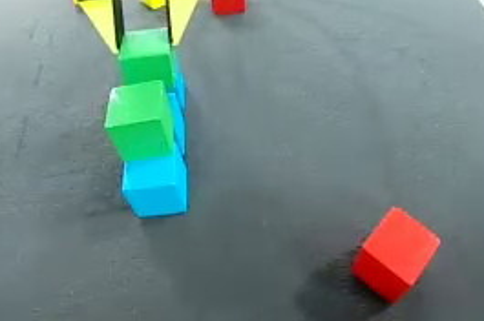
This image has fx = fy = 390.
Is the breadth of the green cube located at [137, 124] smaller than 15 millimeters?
no
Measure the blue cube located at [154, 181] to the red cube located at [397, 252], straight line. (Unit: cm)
~12.7 centimeters
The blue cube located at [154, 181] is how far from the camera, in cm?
~20.0 centimeters
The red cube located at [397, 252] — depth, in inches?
~6.4 inches
